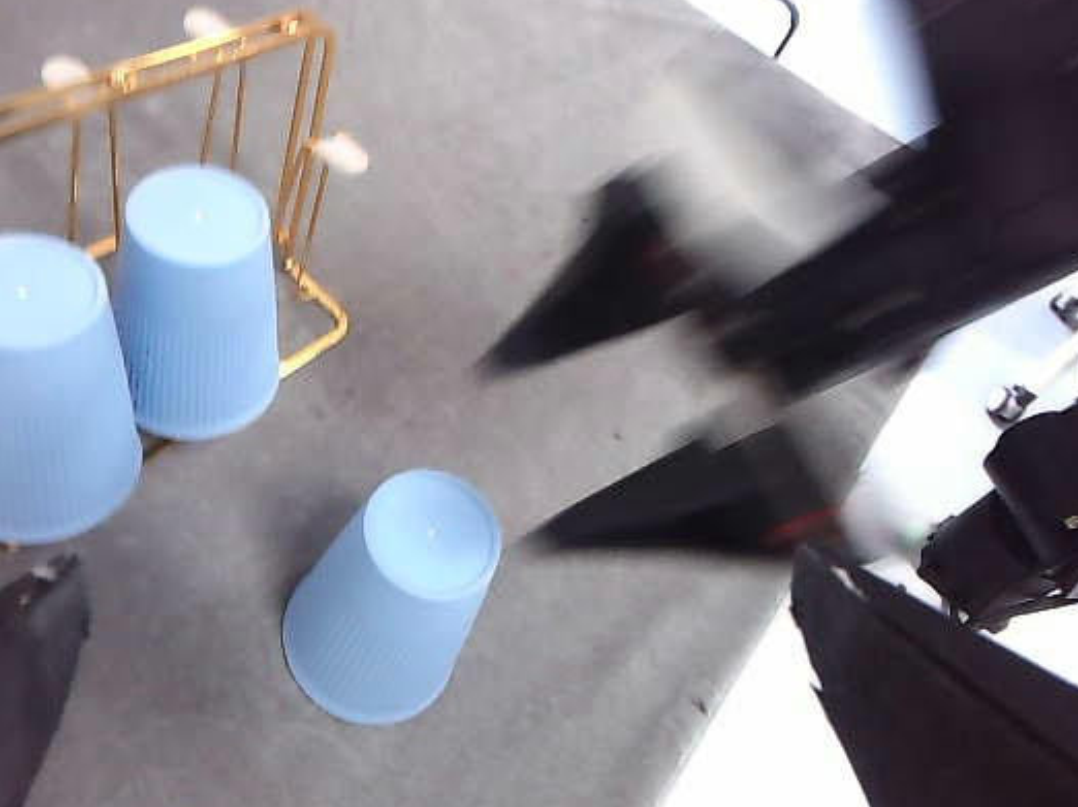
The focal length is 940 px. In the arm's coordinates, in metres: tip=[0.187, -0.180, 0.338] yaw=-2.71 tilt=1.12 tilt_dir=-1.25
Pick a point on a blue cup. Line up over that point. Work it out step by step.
Blue cup: at (383, 609)
Going straight down, the gripper lands: below the picture
Gap right in the picture ≈ 0.025 m
Gap up in the picture ≈ 0.112 m
Picture right, in the arm's axes = (cos(yaw), sin(yaw)) = (cos(-2.71), sin(-2.71)) = (-0.908, -0.418)
Picture up, in the arm's axes = (-sin(yaw), cos(yaw)) = (0.418, -0.908)
Move = gap right * picture right + gap up * picture up = 0.025 * (-0.908, -0.418) + 0.112 * (0.418, -0.908) = (0.024, -0.112) m
Goal = tip + move = (0.187, -0.180) + (0.024, -0.112) = (0.211, -0.292) m
Distance to move = sqrt(0.024^2 + (-0.112)^2) = 0.115 m
Lined up before the move (within 0.02 m)? 0.115 >= 0.02, so no
